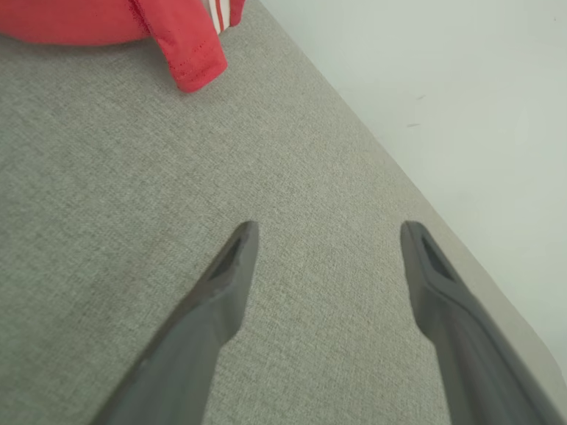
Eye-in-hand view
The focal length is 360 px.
- How much distance lies between the spot at pixel (387, 286) and the spot at pixel (309, 333), point to point in inches?
- Estimated: 3.5 in.
- Distance to the spot at pixel (257, 158) exceeds distance to the spot at pixel (81, 40) by how much in inches?
- Something like 2.6 in.
- Measure the spot at pixel (23, 100) to the spot at pixel (257, 158), straight line. I need it in inches.
- ~4.4 in
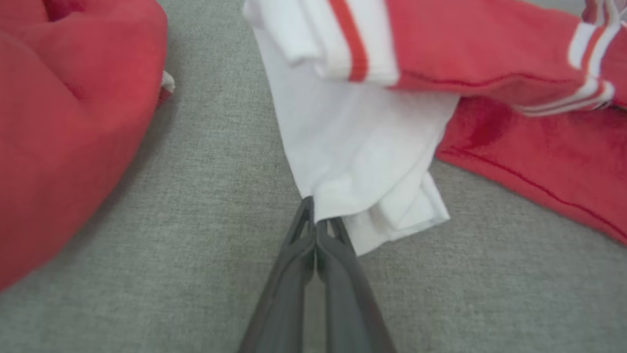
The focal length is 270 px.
- How much distance lies between the spot at pixel (263, 195) and the spot at pixel (99, 248), point to point in inches?
- Estimated: 2.6 in.
- Measure the spot at pixel (117, 256) to the spot at pixel (469, 132), straight line. I need it in inches.
- ~6.0 in
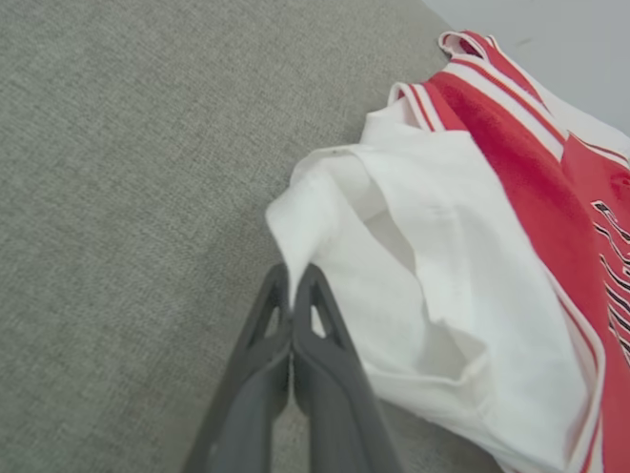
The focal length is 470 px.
- How much distance lies between the spot at pixel (214, 188) and the spot at pixel (380, 45), point to point in inches?
- Estimated: 5.8 in.
- Measure the spot at pixel (13, 404) to the spot at pixel (171, 318), straight line. I need it in inches.
- ~1.5 in
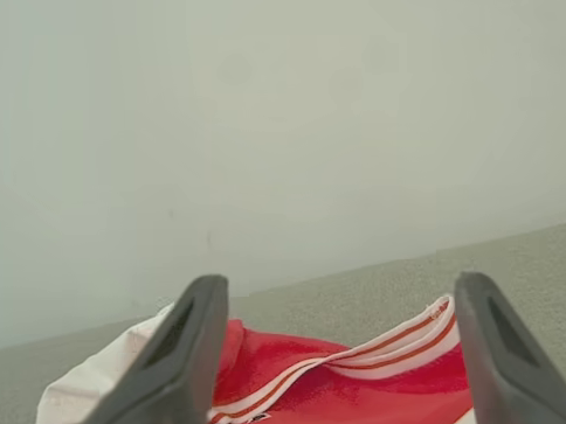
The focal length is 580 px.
- How much distance lies between the spot at pixel (325, 231) and the spot at pixel (287, 46), point to point in inches?
- Estimated: 8.2 in.
- Measure the spot at pixel (291, 173) to the spot at pixel (7, 74), straight line. I need it in inches.
- ~11.9 in
